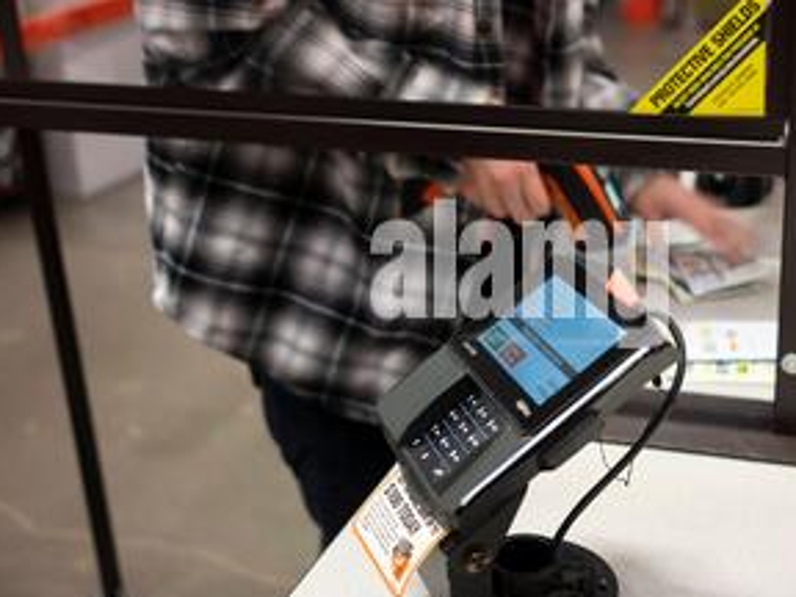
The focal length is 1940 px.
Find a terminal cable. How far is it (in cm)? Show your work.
Pixel: (645, 435)
Endpoints: (556, 548), (686, 344)
Span in the image = √((686 − 556)² + (548 − 344)²) = 242 px
True span ≈ 17.8 cm
Distance from the camera = focal length × true span / span in the image = 1940 × 17.8 / 242 = 142.7 cm
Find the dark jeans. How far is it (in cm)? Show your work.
Pixel: (324, 454)
Endpoints: (258, 374), (360, 501)
Span in the image = √((360 − 258)² + (501 − 374)²) = 163 px
True span ≈ 17.3 cm
Distance from the camera = focal length × true span / span in the image = 1940 × 17.3 / 163 = 205.9 cm
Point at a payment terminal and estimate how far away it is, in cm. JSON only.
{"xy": [507, 446], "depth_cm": 139.3}
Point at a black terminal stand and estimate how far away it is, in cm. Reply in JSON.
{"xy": [518, 592], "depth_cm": 144.0}
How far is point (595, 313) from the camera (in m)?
1.418
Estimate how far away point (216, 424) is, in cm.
369.8
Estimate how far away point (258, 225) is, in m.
1.970
